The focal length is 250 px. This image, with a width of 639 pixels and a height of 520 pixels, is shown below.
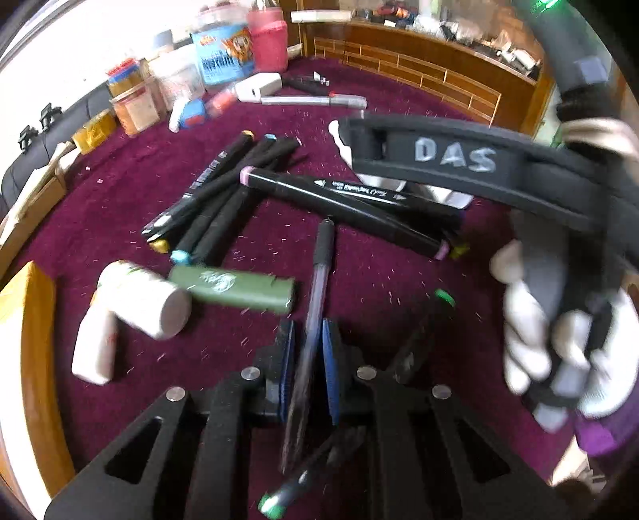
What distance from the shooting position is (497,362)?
0.352 ft

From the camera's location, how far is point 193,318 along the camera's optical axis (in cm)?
13.5

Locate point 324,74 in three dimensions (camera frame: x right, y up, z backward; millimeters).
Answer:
(28, 321, -330)

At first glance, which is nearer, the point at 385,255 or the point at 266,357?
the point at 266,357

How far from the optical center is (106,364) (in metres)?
0.10

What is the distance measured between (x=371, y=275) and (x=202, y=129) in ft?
0.91

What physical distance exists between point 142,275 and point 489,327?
21.3cm

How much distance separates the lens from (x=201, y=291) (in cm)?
13.3

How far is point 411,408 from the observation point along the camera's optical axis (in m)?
0.06

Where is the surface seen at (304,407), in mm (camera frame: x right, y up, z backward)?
(-2, -68, -103)

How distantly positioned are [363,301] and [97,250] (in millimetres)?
235

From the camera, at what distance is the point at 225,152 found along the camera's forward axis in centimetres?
19.9

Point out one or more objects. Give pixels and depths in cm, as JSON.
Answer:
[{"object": "green-capped marker", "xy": [419, 336], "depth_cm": 11.4}, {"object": "maroon tabletop", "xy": [120, 200], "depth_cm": 20.5}, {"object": "white bottle", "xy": [149, 302], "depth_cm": 11.1}]

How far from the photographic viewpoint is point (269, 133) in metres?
0.24

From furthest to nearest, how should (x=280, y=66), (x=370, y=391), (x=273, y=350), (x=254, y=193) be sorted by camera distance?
(x=280, y=66)
(x=254, y=193)
(x=273, y=350)
(x=370, y=391)

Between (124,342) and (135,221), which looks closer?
(124,342)

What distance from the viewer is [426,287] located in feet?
0.45

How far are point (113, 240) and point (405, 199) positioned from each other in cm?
24.4
